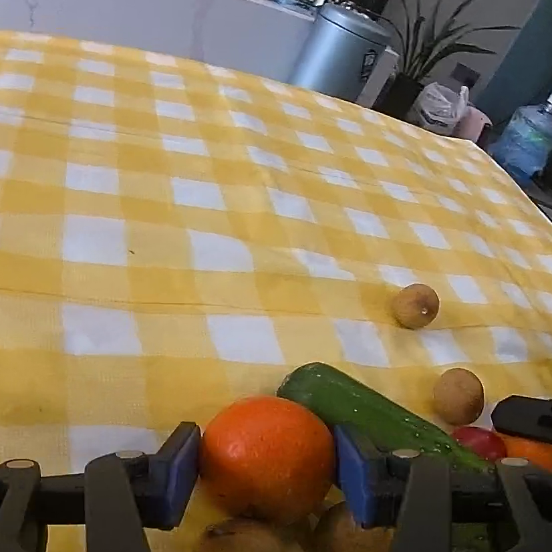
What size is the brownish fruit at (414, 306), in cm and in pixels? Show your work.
Actual span ≈ 2.7 cm
Edges: (394, 317), (437, 296)
Apparent span = sqrt((437 - 394)^2 + (317 - 296)^2) = 48 px
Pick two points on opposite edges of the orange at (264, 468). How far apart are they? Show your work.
Actual span ≈ 3.5 cm
Edges: (255, 517), (279, 397)
Apparent span = sqrt((279 - 255)^2 + (517 - 397)^2) = 122 px
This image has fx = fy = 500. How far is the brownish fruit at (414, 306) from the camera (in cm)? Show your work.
Distance from the camera = focal length * actual span / apparent span = 500 * 2.7 / 48 = 28.1 cm
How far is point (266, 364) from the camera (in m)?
0.211
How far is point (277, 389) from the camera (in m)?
0.186
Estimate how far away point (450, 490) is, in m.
0.085
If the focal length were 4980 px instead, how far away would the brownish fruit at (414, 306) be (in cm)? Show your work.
Distance from the camera = focal length * actual span / apparent span = 4980 * 2.7 / 48 = 280.1 cm
